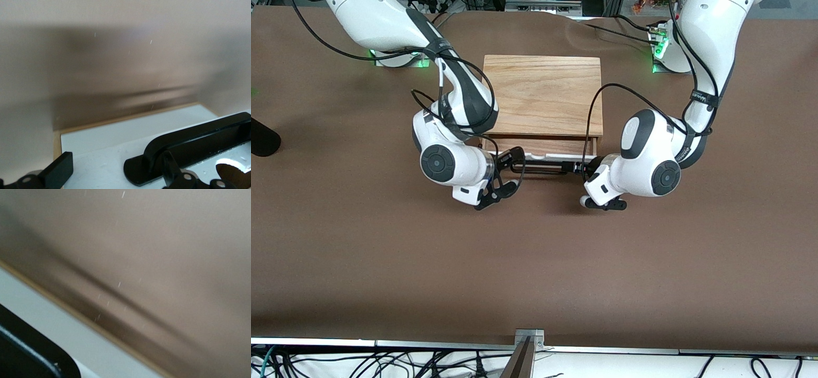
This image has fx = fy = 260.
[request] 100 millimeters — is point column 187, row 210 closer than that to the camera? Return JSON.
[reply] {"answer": false}
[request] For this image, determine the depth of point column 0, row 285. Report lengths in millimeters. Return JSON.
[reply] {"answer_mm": 302}
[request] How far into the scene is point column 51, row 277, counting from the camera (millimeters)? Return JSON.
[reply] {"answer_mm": 314}
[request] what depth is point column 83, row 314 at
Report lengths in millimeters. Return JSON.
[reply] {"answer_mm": 309}
